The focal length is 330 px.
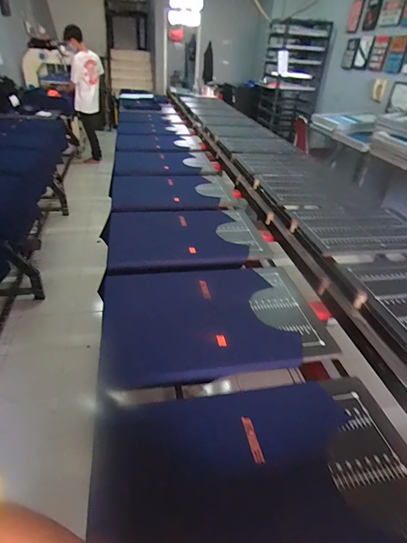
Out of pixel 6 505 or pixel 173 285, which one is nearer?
pixel 6 505

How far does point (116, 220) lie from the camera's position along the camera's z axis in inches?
50.75

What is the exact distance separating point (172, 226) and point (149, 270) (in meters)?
0.296

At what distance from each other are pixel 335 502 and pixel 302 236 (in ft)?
3.103

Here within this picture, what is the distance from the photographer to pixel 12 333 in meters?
1.764

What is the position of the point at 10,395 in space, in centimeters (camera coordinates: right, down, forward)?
(-89.0, 57.1, 151.9)

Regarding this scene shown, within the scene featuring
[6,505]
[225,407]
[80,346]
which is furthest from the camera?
[80,346]

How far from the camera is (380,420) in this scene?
27.47 inches

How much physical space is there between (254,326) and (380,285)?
0.488 meters

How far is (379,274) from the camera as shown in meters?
1.116

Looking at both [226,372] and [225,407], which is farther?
[226,372]

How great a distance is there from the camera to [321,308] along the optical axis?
3.260 feet

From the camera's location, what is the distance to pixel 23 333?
1.770 meters

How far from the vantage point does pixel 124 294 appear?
0.983 m

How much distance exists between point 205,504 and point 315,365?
402 millimetres

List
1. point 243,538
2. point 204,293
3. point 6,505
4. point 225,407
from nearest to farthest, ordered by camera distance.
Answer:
point 6,505 < point 243,538 < point 225,407 < point 204,293

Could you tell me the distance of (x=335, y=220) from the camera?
1.480 meters

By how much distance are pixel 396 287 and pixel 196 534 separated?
0.911 m

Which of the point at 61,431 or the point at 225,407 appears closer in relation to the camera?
the point at 225,407

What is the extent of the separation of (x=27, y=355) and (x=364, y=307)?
1585mm

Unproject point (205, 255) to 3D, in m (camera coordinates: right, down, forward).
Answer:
(0.007, -0.056, 1.170)

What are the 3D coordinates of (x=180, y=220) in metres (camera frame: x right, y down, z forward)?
(-0.095, -0.209, 1.342)

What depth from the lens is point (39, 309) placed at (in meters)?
1.921
